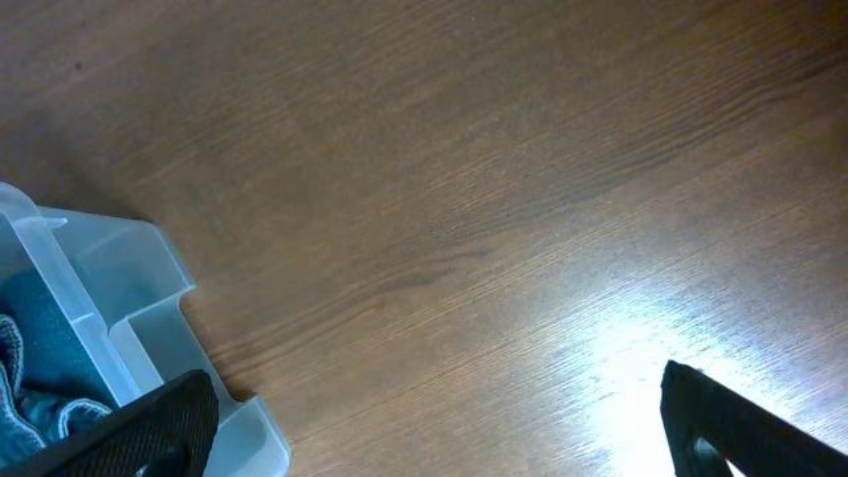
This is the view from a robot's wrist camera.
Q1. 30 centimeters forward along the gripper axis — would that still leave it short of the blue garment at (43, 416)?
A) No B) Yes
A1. A

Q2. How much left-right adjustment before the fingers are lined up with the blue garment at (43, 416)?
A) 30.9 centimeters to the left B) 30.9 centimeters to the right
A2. A

